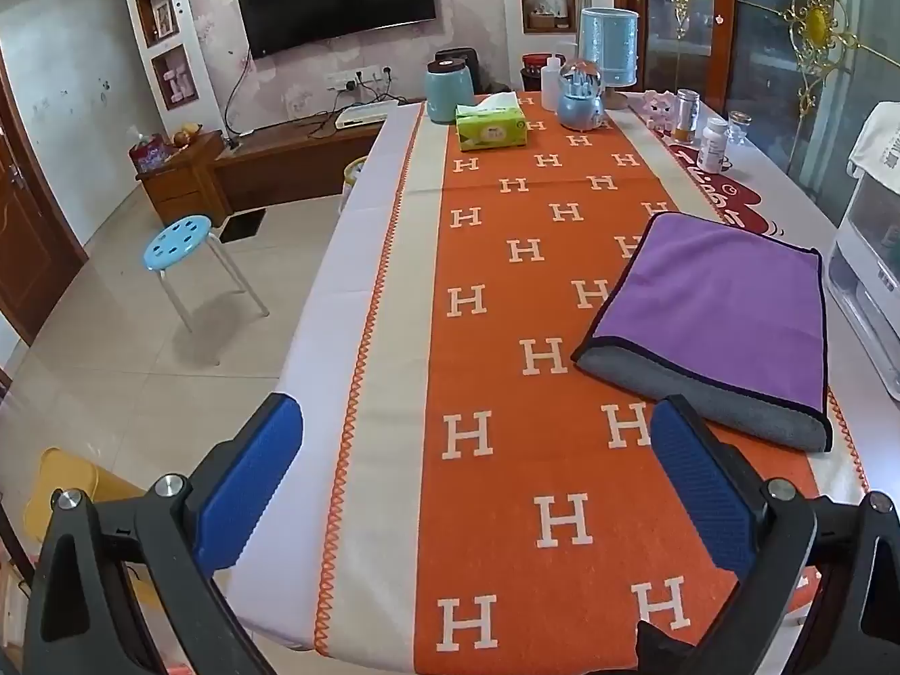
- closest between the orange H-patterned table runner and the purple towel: orange H-patterned table runner
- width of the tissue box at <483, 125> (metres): 0.135
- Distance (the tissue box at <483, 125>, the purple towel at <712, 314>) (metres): 0.538
